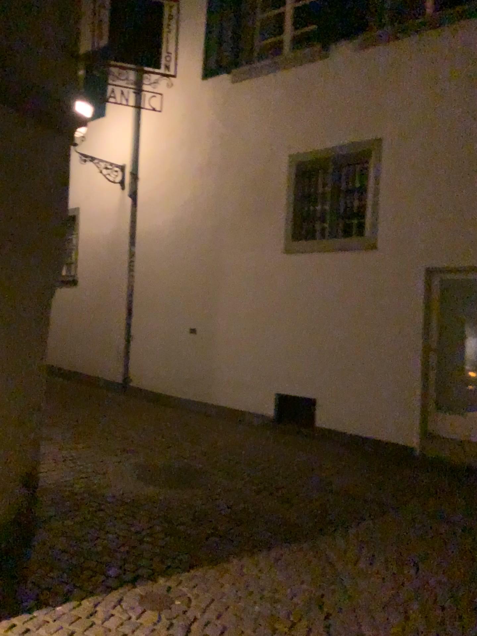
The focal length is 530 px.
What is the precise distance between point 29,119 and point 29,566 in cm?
275

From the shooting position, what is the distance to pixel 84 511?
4.00 m

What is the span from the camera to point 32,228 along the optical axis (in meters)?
3.42

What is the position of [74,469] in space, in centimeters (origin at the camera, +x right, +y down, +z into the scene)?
(-151, 147, 488)

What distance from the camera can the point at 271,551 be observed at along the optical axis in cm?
364

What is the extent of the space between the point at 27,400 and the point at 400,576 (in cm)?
268

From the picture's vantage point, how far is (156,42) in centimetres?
391

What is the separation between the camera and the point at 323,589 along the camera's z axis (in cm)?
321

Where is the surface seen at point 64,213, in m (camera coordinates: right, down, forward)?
(-1.22, -0.69, 3.71)

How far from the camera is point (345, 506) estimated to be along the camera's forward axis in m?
4.55

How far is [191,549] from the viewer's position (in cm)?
358

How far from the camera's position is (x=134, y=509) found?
163 inches

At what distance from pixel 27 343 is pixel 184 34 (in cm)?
273

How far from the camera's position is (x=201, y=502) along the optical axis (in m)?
4.44

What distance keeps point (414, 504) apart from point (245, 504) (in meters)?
1.51

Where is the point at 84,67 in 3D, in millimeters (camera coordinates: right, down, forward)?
(-1113, -1774, 3820)
